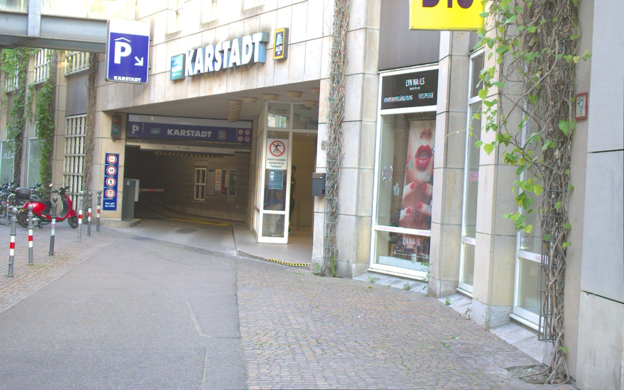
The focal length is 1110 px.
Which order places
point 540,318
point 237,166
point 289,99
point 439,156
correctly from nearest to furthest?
point 540,318, point 439,156, point 289,99, point 237,166

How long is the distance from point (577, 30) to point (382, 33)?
8.85m

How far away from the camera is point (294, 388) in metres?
8.30

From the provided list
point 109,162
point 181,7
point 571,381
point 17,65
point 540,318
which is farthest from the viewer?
point 17,65

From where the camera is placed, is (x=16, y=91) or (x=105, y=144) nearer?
(x=105, y=144)

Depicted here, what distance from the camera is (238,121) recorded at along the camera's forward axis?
1248 inches

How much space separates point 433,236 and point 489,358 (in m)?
6.21

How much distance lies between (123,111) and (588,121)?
24.2m

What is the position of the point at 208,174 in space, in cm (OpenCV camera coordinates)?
(-357, -60, 3909)

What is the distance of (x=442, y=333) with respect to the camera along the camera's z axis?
11.6 metres

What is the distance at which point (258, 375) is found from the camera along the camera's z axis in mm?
8769

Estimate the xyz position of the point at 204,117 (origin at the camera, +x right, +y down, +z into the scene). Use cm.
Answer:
(-301, -209, 3192)

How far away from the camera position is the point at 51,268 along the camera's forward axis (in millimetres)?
18540

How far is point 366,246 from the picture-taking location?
57.9ft

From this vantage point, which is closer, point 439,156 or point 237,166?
point 439,156

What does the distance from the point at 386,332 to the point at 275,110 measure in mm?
13312

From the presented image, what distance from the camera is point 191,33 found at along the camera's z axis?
25492mm

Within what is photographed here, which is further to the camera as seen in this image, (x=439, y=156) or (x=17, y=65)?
(x=17, y=65)

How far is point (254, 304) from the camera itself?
13.7 metres

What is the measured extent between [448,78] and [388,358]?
6.49 meters

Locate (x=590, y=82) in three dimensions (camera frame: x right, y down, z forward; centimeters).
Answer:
(220, -85, 876)

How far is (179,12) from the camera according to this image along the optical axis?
2665 cm

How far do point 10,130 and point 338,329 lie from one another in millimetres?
36664
